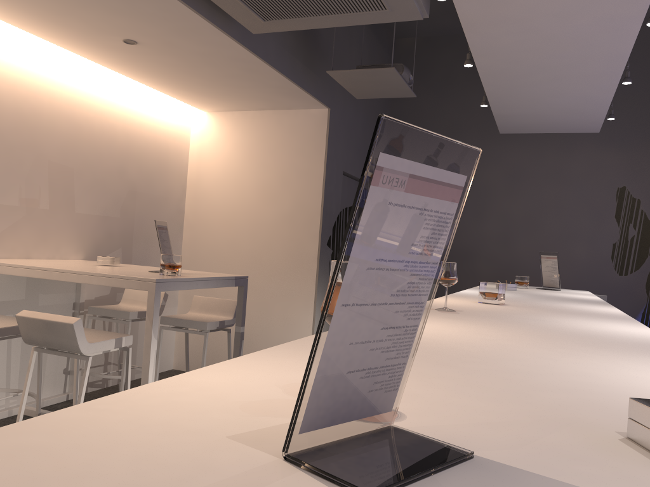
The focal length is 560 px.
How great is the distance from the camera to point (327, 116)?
5.15 metres

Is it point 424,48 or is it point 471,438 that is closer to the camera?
point 471,438

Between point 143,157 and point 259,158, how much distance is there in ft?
3.47

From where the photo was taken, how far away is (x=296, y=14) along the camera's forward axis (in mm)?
3379

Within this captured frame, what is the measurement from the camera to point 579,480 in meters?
0.56

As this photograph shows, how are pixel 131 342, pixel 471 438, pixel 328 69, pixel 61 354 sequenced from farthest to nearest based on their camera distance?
pixel 328 69 → pixel 131 342 → pixel 61 354 → pixel 471 438

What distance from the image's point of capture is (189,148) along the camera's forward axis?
18.7 feet

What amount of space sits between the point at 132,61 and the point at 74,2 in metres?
0.99

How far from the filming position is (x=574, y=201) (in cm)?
620

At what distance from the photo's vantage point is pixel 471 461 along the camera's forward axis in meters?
0.59

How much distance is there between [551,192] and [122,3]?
16.0 feet

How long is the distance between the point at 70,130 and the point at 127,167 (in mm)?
669

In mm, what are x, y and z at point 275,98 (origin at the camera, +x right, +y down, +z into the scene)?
(-436, -1270, 4929)

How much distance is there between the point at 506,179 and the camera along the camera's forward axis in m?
6.47

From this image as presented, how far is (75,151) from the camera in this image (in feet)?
14.2

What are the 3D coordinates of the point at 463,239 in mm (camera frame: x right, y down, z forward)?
(1632, -49, 6622)

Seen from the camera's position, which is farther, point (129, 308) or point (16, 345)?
point (129, 308)

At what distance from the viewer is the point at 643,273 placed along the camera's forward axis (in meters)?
5.93

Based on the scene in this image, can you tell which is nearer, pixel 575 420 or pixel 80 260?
pixel 575 420

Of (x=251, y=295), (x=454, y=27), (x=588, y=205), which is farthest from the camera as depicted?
(x=454, y=27)

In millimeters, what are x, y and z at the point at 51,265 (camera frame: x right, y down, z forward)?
(-1707, 137, 3517)

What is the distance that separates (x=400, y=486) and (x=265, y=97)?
4690mm

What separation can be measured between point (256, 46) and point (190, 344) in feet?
10.1
